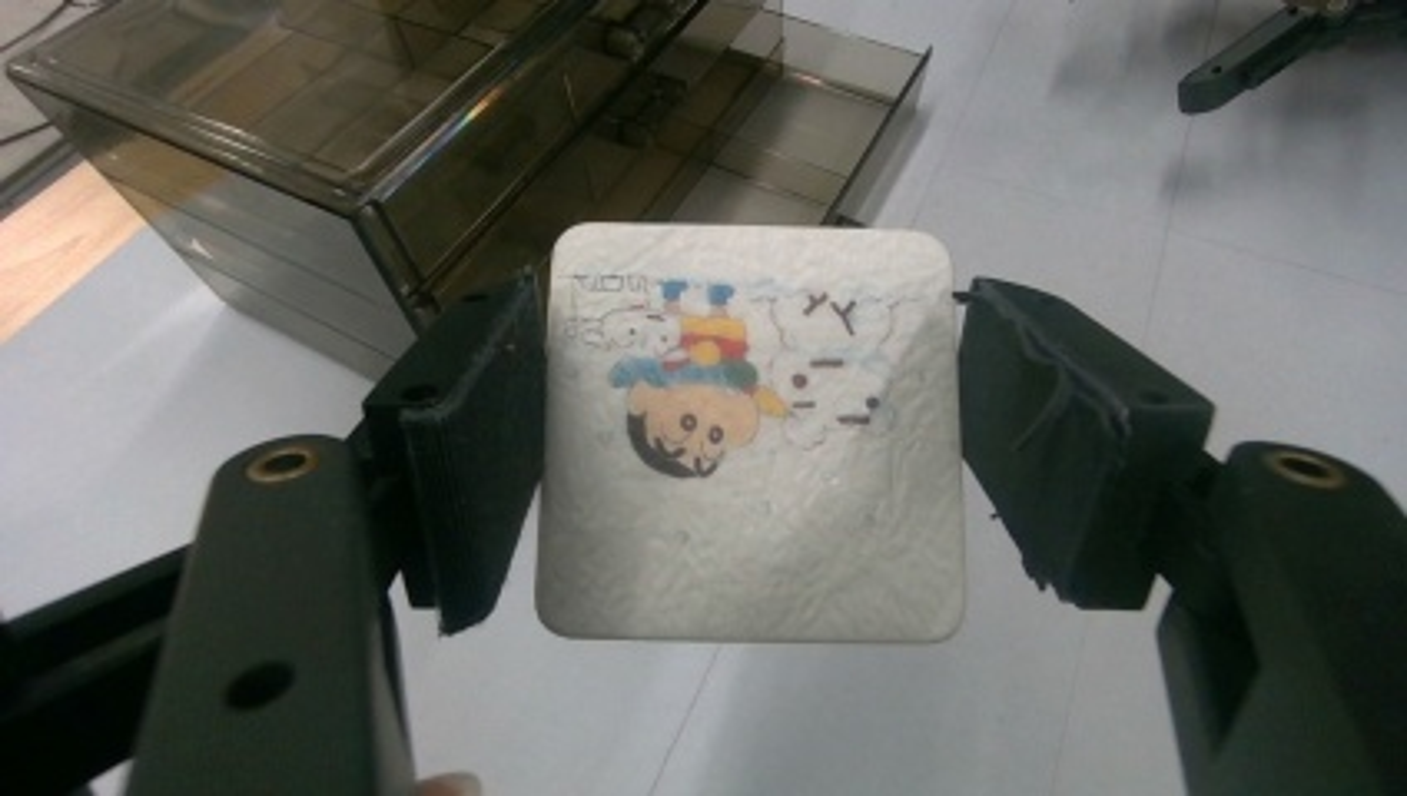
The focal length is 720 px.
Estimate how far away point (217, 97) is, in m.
0.185
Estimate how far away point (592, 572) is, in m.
0.087
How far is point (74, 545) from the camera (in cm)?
23.3
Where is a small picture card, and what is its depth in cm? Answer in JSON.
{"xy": [748, 515], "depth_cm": 8.6}
